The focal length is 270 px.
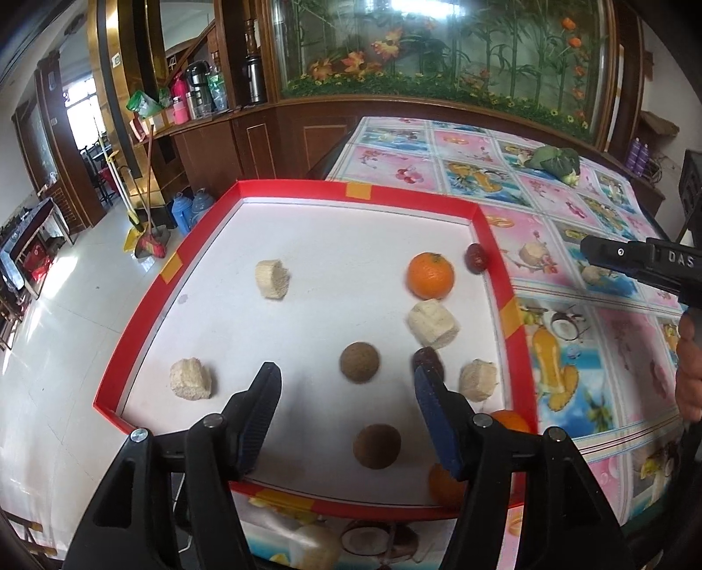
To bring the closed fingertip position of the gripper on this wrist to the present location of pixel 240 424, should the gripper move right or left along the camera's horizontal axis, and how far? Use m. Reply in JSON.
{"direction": "left", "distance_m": 0.033}

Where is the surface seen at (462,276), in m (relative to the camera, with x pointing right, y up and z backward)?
(0.096, 0.017, -0.213)

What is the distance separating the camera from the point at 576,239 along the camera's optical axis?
0.849ft

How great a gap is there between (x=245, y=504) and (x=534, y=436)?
0.14 meters

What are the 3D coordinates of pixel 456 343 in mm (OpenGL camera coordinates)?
(73, -32, -171)

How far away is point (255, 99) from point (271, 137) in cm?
27.7

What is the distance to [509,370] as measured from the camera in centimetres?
15.2

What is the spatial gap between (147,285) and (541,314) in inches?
71.82

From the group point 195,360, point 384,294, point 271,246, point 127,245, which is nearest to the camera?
point 195,360

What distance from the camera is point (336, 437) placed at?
0.13 m

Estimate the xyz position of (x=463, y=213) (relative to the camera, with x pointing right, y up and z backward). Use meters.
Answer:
(0.119, 0.086, -0.254)

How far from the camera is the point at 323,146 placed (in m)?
1.26

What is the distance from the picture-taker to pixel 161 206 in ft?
5.07

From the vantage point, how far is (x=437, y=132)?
47.8cm

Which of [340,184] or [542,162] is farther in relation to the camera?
[542,162]

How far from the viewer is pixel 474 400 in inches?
5.68

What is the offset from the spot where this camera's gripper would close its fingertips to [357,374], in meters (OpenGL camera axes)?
(0.005, -0.008, -0.014)

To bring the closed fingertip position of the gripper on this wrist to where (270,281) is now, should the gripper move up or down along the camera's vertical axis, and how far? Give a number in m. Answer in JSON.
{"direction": "up", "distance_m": 0.045}

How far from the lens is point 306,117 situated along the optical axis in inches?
44.54

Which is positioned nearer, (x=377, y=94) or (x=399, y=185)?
(x=399, y=185)

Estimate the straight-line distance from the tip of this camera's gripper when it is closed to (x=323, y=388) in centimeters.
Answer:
3.1

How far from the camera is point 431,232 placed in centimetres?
24.7

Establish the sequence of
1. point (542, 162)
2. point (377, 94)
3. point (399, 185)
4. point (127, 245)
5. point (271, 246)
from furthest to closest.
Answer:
1. point (127, 245)
2. point (377, 94)
3. point (542, 162)
4. point (399, 185)
5. point (271, 246)

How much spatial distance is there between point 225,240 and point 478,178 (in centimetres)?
36.1

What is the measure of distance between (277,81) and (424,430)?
5.013 feet

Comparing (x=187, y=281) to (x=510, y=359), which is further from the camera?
(x=187, y=281)

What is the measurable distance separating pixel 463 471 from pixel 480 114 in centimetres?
139.5
